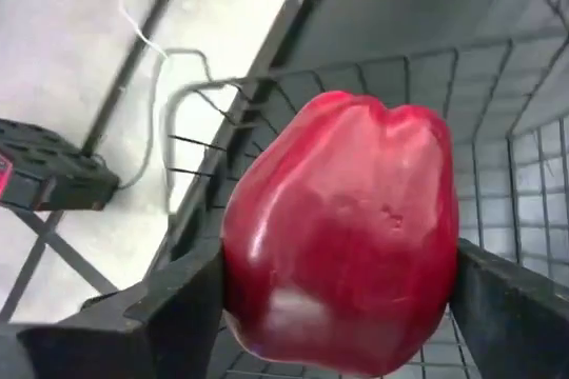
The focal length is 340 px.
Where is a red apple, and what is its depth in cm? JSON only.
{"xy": [339, 225], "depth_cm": 8.3}
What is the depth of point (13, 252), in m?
1.61
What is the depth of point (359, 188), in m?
0.08
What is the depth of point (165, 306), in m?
0.07
